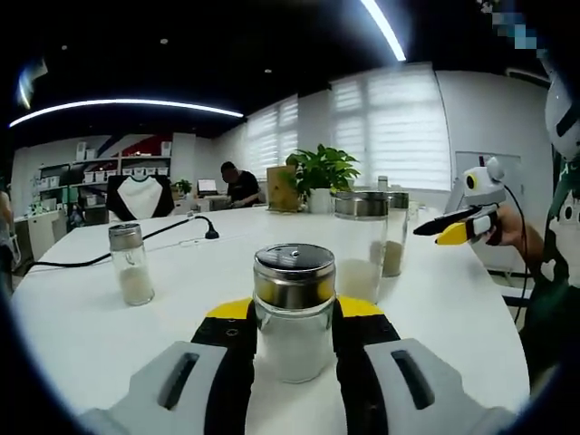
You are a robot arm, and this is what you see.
[request] Tell me how far it is between the point at (448, 184) and the seasoning bottle near (294, 310).
[reply] 2429 mm
[request] How far back from the lens is the seasoning bottle near (294, 310)?
[reply] 83 mm
[request] Please give distance of the point at (238, 126) from the point at (322, 140).
[reply] 2557 mm
[request] How much distance separates the camera from the potted plant near (319, 177)?
[reply] 923 mm
[request] What's the distance from my viewpoint to the point at (208, 337)?
[reply] 64 mm
[request] Say the depth of the point at (229, 285).
[reply] 229 mm
[request] How far from the camera would you say the point at (322, 140) is?
[reply] 2736 mm
